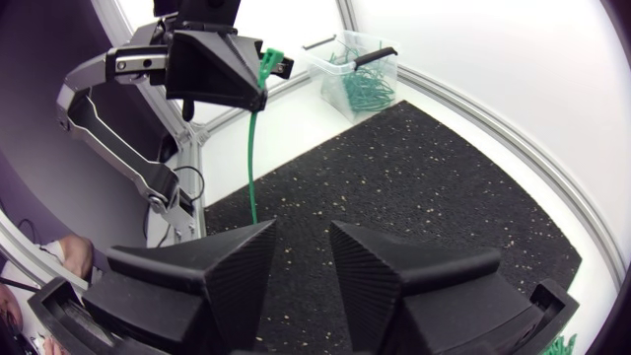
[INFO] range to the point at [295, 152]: 54.5 centimetres
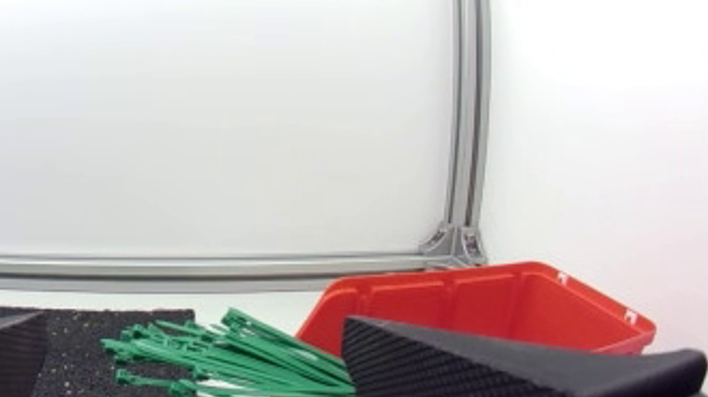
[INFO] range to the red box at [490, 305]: 37.6 centimetres
